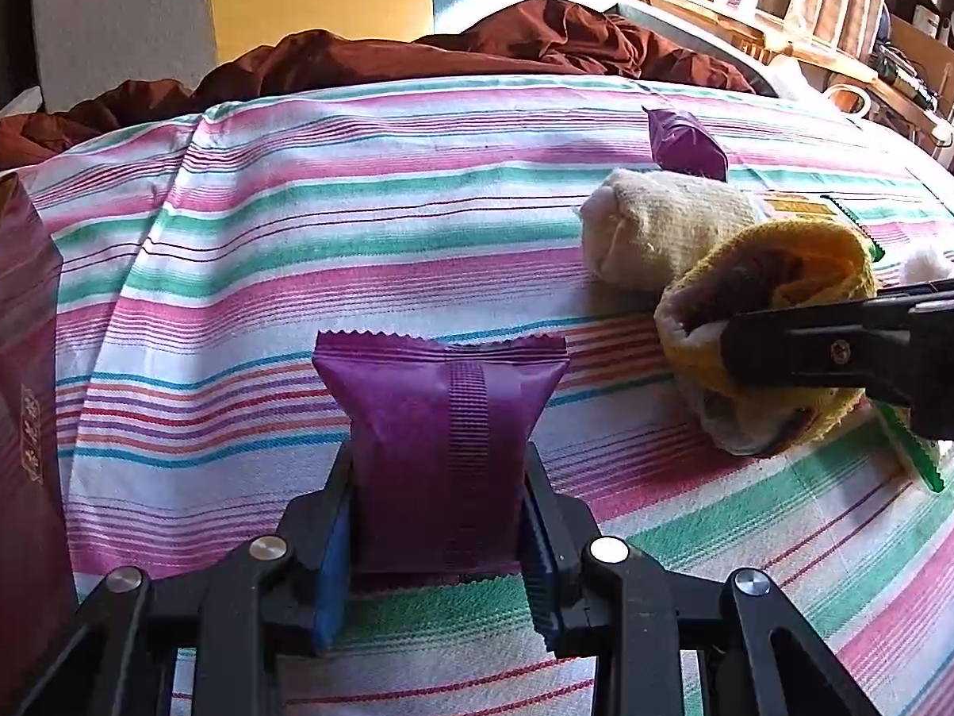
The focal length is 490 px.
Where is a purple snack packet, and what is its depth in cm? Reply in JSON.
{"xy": [444, 420], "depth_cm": 9.6}
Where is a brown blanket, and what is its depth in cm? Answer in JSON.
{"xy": [545, 33], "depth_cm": 45.2}
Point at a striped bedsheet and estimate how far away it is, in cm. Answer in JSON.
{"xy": [228, 234], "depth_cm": 20.9}
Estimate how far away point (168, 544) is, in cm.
11.2
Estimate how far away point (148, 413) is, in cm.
14.1
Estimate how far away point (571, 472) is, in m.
0.128
